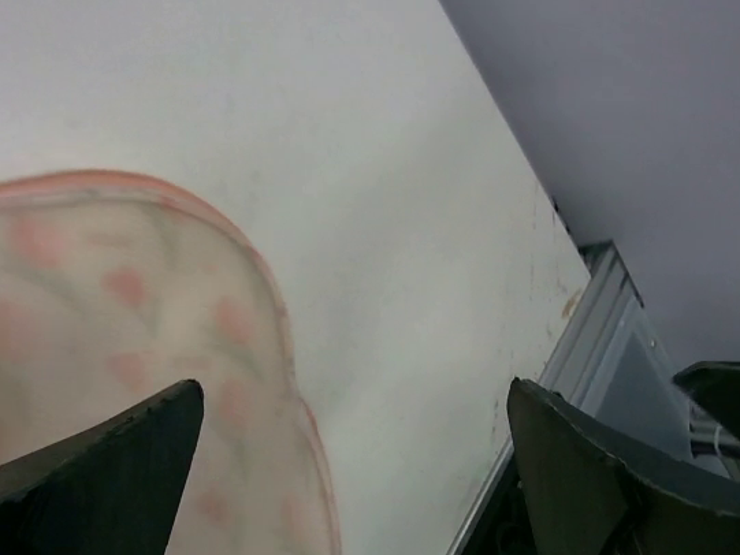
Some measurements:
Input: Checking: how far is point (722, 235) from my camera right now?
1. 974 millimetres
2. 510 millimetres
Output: 2
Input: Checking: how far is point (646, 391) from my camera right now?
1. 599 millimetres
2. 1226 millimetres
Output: 1
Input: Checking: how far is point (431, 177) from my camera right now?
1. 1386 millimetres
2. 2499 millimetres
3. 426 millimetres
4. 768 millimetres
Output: 3
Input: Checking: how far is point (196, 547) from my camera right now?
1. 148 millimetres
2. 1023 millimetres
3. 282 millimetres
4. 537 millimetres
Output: 3
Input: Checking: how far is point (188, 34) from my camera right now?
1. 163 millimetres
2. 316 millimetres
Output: 2
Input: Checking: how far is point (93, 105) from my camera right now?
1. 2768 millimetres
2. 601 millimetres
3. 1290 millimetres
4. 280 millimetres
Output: 4
